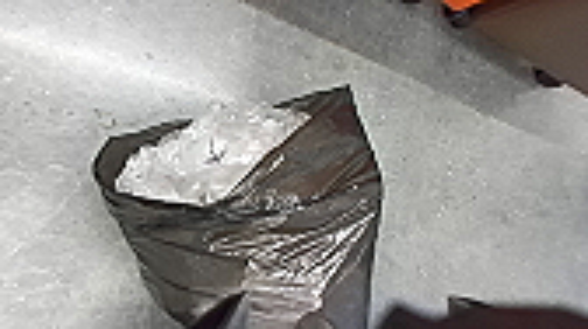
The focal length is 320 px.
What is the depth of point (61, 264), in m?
0.41
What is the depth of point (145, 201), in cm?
27.8
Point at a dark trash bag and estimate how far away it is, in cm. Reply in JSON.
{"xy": [257, 260], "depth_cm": 29.5}
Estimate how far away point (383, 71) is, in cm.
67.5
